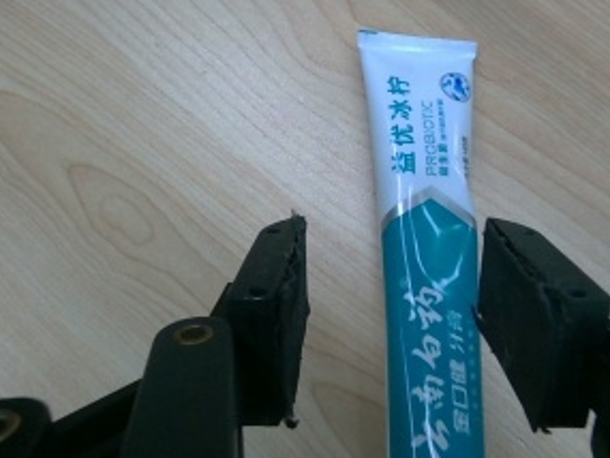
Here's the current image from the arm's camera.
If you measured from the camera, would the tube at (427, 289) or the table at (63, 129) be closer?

the tube

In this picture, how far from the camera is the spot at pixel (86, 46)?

19.8 centimeters

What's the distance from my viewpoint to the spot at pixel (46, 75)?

19.8 centimeters

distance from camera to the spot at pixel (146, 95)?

19.1 centimeters

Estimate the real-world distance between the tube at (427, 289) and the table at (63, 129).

15.4 centimeters

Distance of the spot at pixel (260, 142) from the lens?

18.3 centimeters

